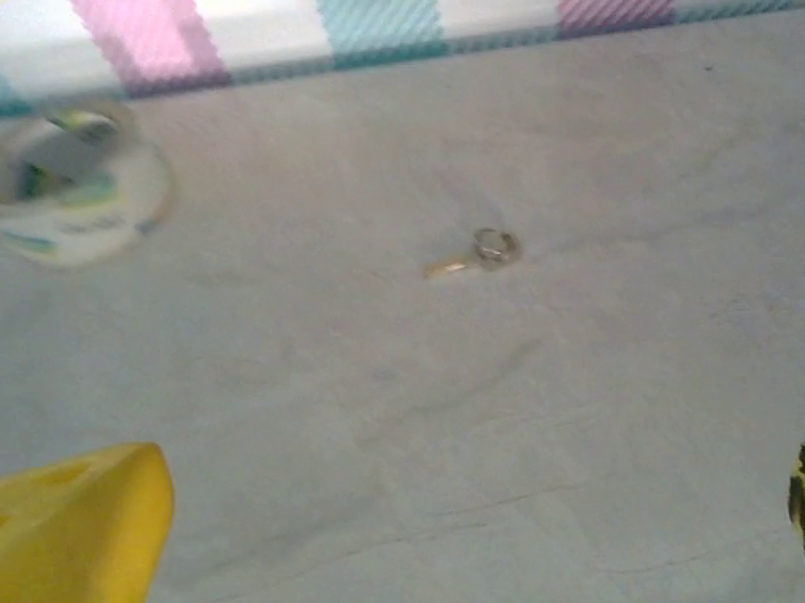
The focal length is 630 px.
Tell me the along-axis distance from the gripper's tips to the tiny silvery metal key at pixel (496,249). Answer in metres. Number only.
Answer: 0.232
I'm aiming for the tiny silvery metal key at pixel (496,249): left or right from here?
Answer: right
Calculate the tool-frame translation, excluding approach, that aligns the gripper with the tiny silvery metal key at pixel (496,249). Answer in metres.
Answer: right by 0.012 and down by 0.081
